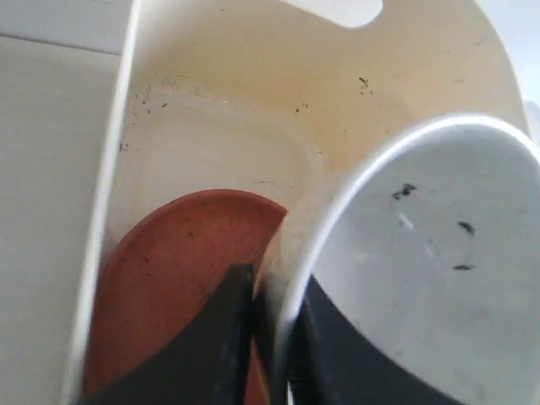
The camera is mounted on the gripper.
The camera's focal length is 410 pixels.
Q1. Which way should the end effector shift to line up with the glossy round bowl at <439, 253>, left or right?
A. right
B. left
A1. A

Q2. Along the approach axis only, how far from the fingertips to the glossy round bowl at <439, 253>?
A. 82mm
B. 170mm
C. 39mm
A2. C

